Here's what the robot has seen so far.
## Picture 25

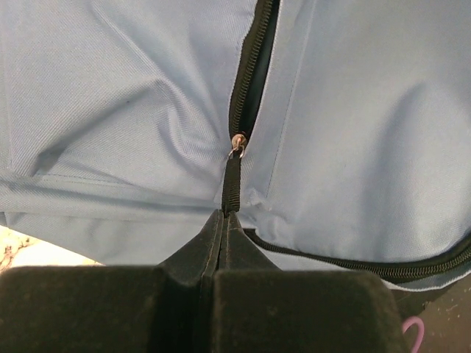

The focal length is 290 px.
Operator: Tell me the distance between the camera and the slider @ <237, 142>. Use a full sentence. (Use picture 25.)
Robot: The slider @ <237, 142> has a depth from the camera of 19.5 cm.
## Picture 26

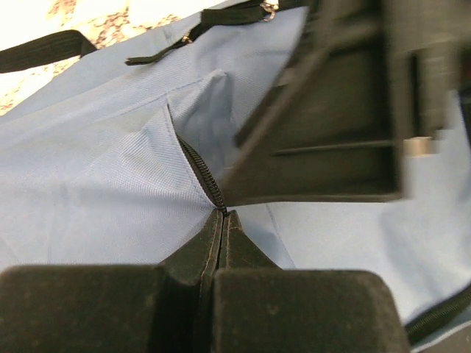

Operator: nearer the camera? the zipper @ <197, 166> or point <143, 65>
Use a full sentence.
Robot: Of the zipper @ <197, 166> and point <143, 65>, the camera is closer to the zipper @ <197, 166>.
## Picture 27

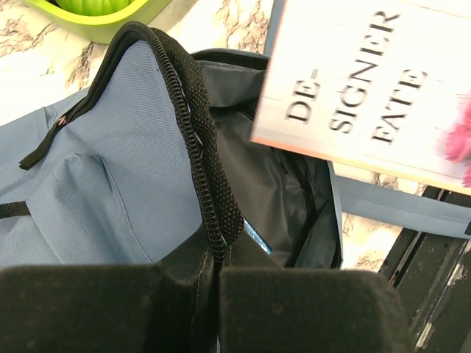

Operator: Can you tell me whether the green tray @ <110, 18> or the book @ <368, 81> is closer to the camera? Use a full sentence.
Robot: Depth-wise, of the green tray @ <110, 18> and the book @ <368, 81>, the nearer is the book.
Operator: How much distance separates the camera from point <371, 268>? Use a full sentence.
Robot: Seen from the camera, point <371, 268> lies at a depth of 38.5 cm.
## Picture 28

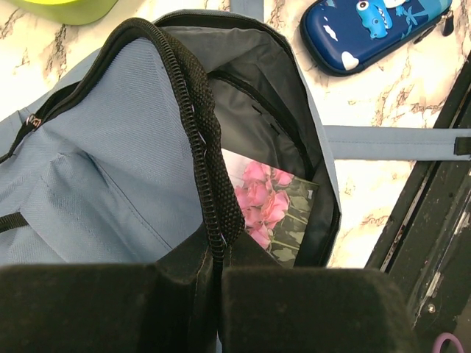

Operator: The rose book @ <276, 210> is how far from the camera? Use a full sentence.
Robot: The distance between the camera and the rose book @ <276, 210> comes out to 27.9 cm.
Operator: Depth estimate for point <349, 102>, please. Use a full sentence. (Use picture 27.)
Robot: The depth of point <349, 102> is 19.8 cm.
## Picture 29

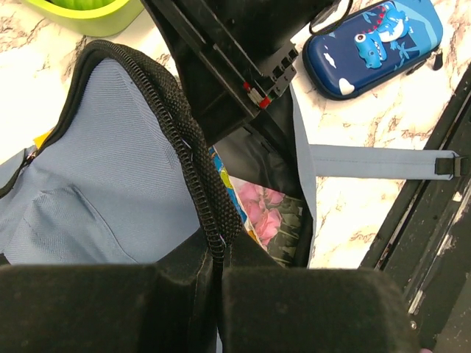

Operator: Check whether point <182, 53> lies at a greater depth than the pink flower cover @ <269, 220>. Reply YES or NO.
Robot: NO
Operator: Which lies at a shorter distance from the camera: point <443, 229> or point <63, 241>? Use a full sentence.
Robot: Out of point <443, 229> and point <63, 241>, closest to the camera is point <63, 241>.
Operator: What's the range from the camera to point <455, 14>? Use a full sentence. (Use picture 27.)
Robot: The z-distance from the camera to point <455, 14> is 16.9 cm.
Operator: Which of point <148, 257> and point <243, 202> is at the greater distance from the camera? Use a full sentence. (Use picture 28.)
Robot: As for point <148, 257> and point <243, 202>, the farther away is point <243, 202>.
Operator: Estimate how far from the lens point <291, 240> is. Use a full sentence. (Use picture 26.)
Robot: The estimated depth of point <291, 240> from the camera is 23.2 cm.
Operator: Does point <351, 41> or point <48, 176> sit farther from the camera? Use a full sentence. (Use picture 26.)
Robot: Of point <351, 41> and point <48, 176>, the one sitting further away is point <48, 176>.
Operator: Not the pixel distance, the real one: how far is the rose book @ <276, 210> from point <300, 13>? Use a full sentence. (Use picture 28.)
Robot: Point <300, 13> lies at a distance from the rose book @ <276, 210> of about 27.7 cm.
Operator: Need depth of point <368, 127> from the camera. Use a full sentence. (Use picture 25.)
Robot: The distance between the lens and point <368, 127> is 21.9 cm.
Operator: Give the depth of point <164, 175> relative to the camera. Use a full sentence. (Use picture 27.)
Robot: The distance between the lens and point <164, 175> is 17.0 cm.
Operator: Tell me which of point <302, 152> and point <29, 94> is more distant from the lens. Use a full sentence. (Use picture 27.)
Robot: Out of point <302, 152> and point <29, 94>, the one further from the camera is point <29, 94>.
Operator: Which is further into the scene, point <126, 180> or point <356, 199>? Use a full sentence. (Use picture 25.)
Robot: Out of point <126, 180> and point <356, 199>, the one further from the camera is point <356, 199>.
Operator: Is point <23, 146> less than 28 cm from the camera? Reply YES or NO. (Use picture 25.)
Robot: YES
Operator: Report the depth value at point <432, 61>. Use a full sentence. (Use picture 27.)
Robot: The camera is separated from point <432, 61> by 18.1 cm.
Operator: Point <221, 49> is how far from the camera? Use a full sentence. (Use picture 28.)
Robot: The camera depth at point <221, 49> is 27.8 cm.
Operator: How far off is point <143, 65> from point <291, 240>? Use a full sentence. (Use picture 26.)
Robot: distance from point <291, 240> to point <143, 65> is roughly 18.1 cm
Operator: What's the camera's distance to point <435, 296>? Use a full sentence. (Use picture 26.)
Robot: The photo places point <435, 296> at a depth of 22.2 cm.
